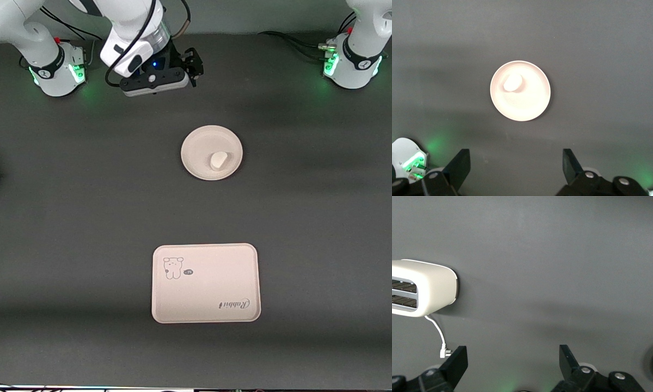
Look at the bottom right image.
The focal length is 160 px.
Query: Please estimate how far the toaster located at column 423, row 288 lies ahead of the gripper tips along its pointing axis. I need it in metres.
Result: 0.24
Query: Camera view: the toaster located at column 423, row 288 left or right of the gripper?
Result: left
